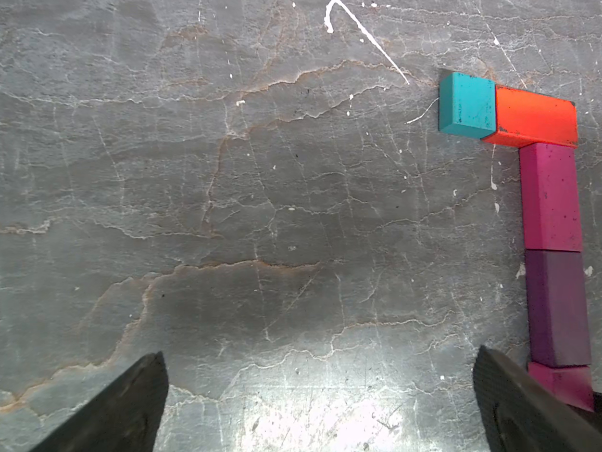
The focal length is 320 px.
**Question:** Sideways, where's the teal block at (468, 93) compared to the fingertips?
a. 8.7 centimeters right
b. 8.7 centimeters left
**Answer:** a. 8.7 centimeters right

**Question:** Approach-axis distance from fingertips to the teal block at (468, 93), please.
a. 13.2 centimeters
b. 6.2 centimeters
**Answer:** a. 13.2 centimeters

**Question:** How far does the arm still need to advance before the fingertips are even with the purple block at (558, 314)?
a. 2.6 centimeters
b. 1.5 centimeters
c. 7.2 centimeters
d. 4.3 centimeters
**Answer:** c. 7.2 centimeters

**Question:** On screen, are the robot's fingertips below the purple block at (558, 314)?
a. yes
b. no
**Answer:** a. yes

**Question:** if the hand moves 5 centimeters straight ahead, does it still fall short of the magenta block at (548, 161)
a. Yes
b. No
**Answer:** a. Yes

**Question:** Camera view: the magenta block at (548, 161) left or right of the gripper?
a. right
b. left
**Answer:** a. right

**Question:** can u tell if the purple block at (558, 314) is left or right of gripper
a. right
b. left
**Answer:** a. right

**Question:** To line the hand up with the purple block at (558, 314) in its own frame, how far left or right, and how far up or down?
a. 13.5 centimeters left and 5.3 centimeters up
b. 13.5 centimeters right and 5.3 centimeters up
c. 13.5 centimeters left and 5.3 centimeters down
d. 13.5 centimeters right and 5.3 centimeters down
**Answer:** d. 13.5 centimeters right and 5.3 centimeters down

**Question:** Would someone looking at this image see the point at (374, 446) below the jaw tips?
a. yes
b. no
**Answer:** a. yes

